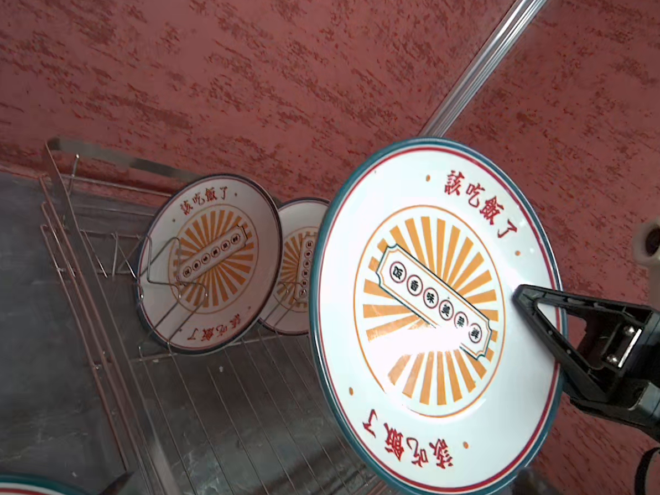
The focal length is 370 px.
Input: With respect to the picture, does the dish rack at pixel 259,486 head down or up to reach the white orange-sunburst plate at pixel 284,316?
Output: Up.
Input: Is the dish rack at pixel 259,486 to be moved right or left in the image to line up with the gripper, which stays still?
Output: Right.
Input: With the gripper held still, toward which side of the image should the white orange-sunburst plate at pixel 284,316 be moved to come in line with it?
Output: Right.
Input: Moving forward 300 millimetres, would the gripper's fingertips go farther than the white orange-sunburst plate at pixel 284,316?
Output: No.
